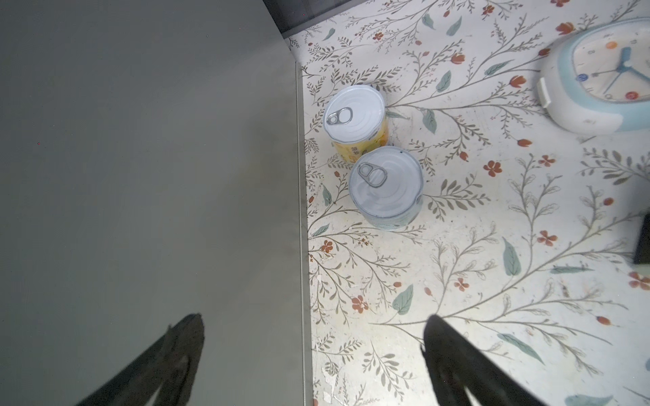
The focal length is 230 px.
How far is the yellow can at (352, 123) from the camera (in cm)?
26.2
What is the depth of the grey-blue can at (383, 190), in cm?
22.4
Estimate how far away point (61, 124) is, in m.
0.098
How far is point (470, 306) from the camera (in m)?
0.229
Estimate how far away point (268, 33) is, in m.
0.313
